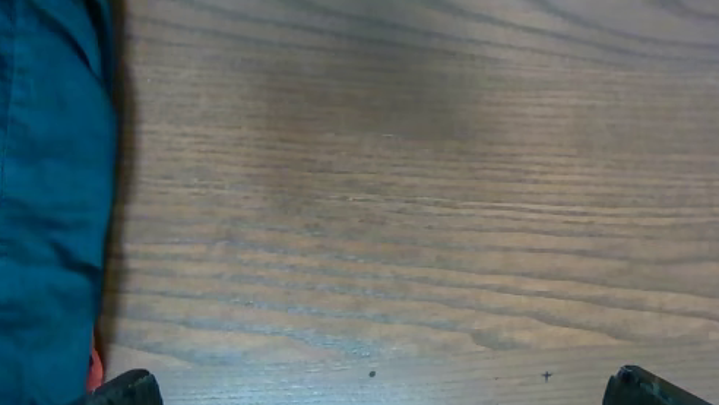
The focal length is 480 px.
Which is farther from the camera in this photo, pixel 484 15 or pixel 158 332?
pixel 484 15

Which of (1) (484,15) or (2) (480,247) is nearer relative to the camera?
(2) (480,247)

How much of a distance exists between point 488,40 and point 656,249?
183mm

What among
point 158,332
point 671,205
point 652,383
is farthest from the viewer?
point 671,205

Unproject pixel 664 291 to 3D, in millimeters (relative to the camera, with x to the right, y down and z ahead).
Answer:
(206, 60, 305)

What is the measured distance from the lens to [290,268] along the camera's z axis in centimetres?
28.4

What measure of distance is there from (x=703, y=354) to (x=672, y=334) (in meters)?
0.026

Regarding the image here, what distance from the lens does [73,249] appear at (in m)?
0.240

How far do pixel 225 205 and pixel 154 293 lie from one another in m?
0.064

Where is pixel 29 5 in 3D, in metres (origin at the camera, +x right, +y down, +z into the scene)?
(-0.163, -0.098, 0.248)

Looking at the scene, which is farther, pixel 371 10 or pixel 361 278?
pixel 371 10

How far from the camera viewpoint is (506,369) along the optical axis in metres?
0.286

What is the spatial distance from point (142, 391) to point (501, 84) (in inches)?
11.42

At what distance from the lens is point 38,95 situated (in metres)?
0.245

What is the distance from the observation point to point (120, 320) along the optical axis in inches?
10.59

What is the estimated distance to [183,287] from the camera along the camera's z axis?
0.904 ft

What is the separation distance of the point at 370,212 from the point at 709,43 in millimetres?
286

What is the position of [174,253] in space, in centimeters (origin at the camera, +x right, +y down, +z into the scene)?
(-10.6, 3.0, 27.8)

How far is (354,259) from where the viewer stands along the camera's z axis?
28.8 cm

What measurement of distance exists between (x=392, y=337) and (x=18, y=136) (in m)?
0.221

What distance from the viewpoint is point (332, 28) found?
31.2cm

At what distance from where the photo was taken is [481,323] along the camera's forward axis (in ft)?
0.950

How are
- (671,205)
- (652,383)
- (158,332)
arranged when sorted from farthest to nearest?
(671,205)
(158,332)
(652,383)
